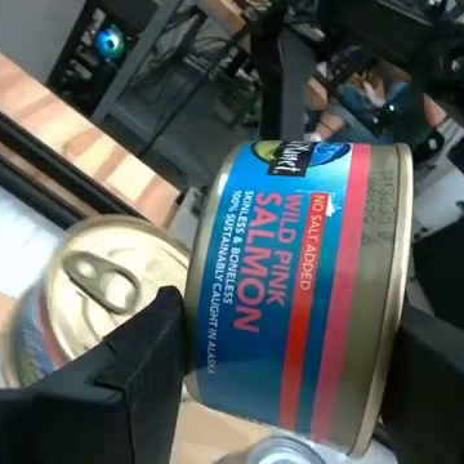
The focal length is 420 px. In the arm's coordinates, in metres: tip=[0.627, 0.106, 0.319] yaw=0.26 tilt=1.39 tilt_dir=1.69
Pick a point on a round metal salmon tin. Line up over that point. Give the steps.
Round metal salmon tin: at (299, 290)
Where the gripper would land: (270, 308)
Gap right in the image ≈ -0.011 m (measured parallel to the ground, though from here the point appears right of the landing spot)
Gap up in the image ≈ -0.018 m (measured parallel to the ground, though from here the point appears above the landing spot)
Image right, in the arm's axes = (cos(yaw), sin(yaw)) = (cos(0.26), sin(0.26)) = (0.966, 0.257)
Image up, in the arm's axes = (-sin(yaw), cos(yaw)) = (-0.257, 0.966)
Move = gap right × image right + gap up × image up = -0.011 × (0.966, 0.257) + (-0.018) × (-0.257, 0.966) = (-0.006, -0.020) m
New position = tip + move = (0.627, 0.106) + (-0.006, -0.020) = (0.621, 0.086) m
Distance to move = √((-0.006)² + (-0.020)²) = 0.021 m
Lined up already (within 0.02 m)? 0.021 ≥ 0.02, so no
